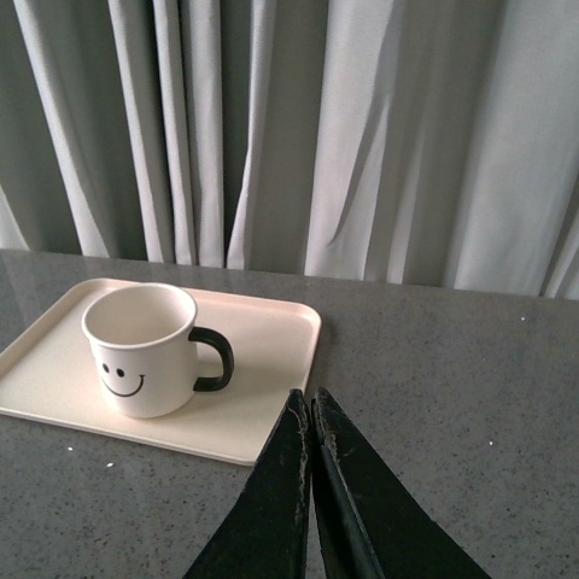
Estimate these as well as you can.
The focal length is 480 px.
### Planning a pinch grasp on the mug near x=140, y=328: how wide is it?
88 mm

### What is the distance between the camera and the mug near x=140, y=328?
454 mm

